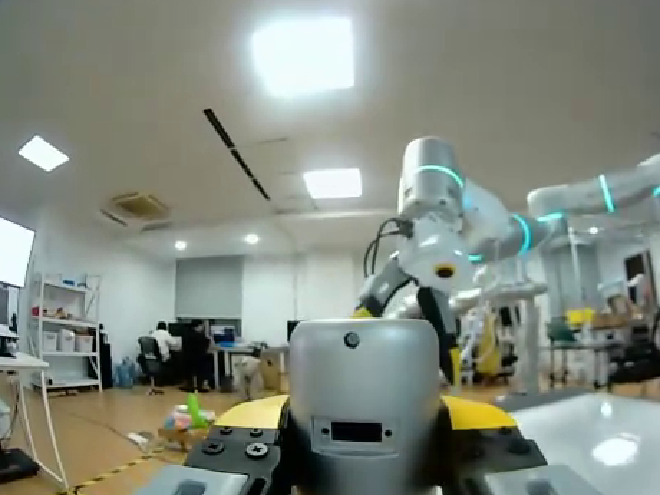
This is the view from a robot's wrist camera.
Say how far the smooth grey metal cylindrical probe located at (362, 373) is from pixel (599, 362).
(A) 1.18 m (B) 2.36 m (C) 4.73 m (D) 9.49 m
Answer: B
I'd like the distance from the camera to the smooth grey metal cylindrical probe located at (362, 373).
(A) 0.12 m (B) 0.07 m
Answer: B
depth from camera for pixel (263, 366)
(A) 3.33 m (B) 1.38 m (C) 2.14 m (D) 5.18 m
Answer: A
How far does the camera sit from pixel (390, 208)?
(A) 8.72 m (B) 4.12 m (C) 18.48 m (D) 1.94 m
Answer: B
What's the 3D distance pixel (167, 279) to pixel (293, 198)?
(A) 1.92 m (B) 3.17 m
Answer: B
Check: pixel (167, 279) nearer than 9.7 m to camera?
(A) No (B) Yes
Answer: B
From the camera, how far is pixel (307, 281)?
(A) 10.03 m (B) 4.94 m
Answer: B
